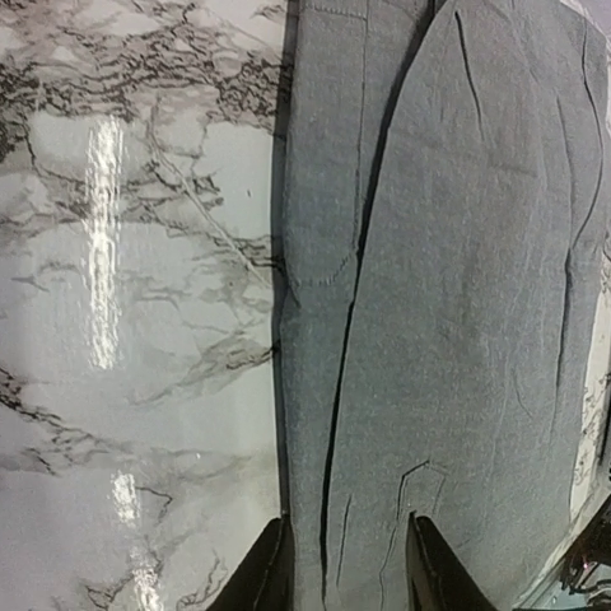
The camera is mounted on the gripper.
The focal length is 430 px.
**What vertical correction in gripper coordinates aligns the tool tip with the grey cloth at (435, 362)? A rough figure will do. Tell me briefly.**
You'd move 2 centimetres down.

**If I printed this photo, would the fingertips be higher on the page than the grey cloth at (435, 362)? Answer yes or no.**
No.

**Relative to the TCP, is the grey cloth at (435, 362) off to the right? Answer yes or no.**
Yes

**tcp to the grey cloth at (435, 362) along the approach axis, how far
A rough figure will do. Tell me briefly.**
About 12 centimetres.

